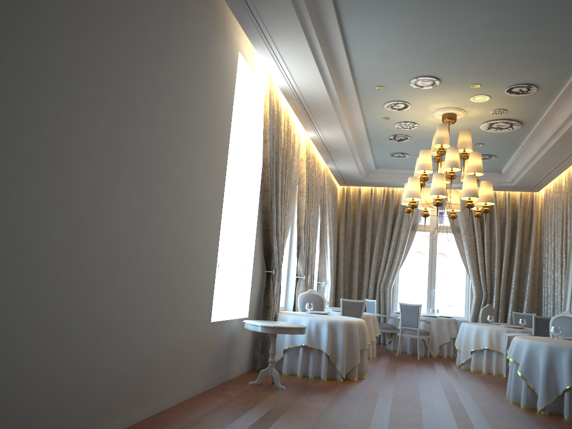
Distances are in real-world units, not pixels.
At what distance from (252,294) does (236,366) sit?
1.04 meters

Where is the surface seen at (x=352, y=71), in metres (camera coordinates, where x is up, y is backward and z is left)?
(2.03, -7.01, -0.94)

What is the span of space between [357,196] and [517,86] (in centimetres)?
662

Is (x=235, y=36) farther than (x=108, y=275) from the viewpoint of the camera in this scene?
Yes

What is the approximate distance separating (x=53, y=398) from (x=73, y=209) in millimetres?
1214

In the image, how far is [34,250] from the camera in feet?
9.66

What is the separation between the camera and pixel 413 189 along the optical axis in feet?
25.5

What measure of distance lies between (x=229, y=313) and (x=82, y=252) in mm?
3872

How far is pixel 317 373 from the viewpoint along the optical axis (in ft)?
23.0

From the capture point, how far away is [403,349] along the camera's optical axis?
36.3 feet

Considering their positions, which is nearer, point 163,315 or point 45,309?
point 45,309

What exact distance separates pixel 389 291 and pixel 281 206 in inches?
233

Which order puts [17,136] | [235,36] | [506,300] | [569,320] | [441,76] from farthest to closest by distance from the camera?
[506,300], [569,320], [441,76], [235,36], [17,136]

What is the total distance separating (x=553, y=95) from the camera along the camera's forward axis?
23.8 ft

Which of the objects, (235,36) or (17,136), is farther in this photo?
(235,36)

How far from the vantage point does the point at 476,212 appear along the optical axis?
320 inches

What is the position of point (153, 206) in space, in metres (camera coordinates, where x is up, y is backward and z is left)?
(0.07, -4.27, 1.14)

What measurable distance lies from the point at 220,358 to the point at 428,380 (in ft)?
11.3

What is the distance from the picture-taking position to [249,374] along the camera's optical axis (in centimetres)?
682

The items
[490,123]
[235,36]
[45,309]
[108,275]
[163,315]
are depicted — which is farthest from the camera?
[490,123]

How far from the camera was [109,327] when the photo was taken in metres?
3.72

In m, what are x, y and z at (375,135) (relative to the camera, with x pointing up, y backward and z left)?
(1.56, -9.76, -1.76)

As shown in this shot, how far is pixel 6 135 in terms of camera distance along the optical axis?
8.88 ft
